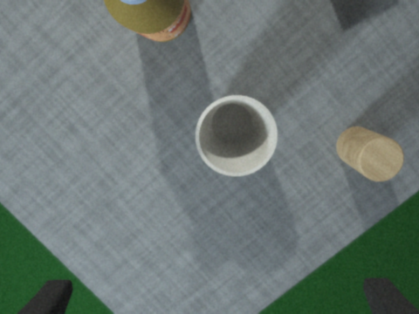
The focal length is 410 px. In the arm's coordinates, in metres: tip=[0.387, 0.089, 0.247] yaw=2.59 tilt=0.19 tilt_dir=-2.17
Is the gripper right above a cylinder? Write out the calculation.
Cylinder: at (370, 154)
Where the gripper would land: (214, 128)
Gap right in the image ≈ 0.138 m
Gap up in the image ≈ -0.014 m
Image right, in the arm's axes = (cos(yaw), sin(yaw)) = (cos(2.59), sin(2.59)) = (-0.852, 0.524)
Image up, in the arm's axes = (-sin(yaw), cos(yaw)) = (-0.524, -0.852)
Move = gap right × image right + gap up × image up = 0.138 × (-0.852, 0.524) + (-0.014) × (-0.524, -0.852) = (-0.110, 0.084) m
New position = tip + move = (0.387, 0.089) + (-0.110, 0.084) = (0.277, 0.173) m
Distance to move = √((-0.110)² + 0.084²) = 0.138 m
Lined up (within 0.02 m)? 0.138 ≥ 0.02, so no
